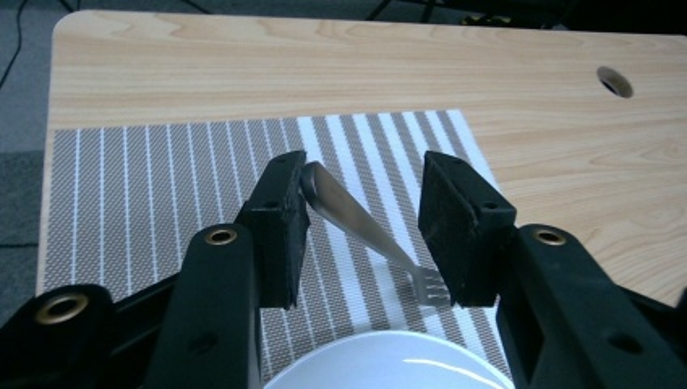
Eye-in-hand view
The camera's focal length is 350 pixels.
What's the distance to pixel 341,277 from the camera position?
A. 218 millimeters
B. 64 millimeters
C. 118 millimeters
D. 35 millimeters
A
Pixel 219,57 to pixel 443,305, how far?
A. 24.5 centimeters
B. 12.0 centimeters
A
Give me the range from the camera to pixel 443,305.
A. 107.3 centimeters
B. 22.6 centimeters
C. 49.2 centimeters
B
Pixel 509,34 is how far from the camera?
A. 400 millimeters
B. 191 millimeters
A
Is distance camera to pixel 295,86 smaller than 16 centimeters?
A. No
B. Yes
A
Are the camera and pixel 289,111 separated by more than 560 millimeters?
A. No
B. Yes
A
